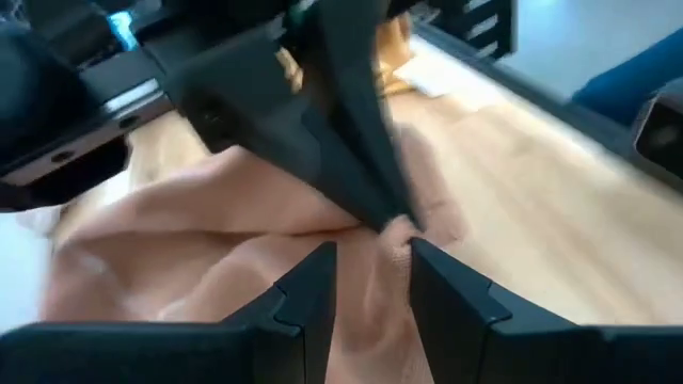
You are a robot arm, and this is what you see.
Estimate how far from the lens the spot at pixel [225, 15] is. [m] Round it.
0.10 m

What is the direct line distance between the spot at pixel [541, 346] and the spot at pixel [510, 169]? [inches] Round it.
8 in

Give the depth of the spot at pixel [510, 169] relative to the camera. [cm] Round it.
22 cm

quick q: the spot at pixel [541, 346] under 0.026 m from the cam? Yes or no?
No

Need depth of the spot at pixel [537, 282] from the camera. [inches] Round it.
7 in

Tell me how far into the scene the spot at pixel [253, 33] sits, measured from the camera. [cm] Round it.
9 cm

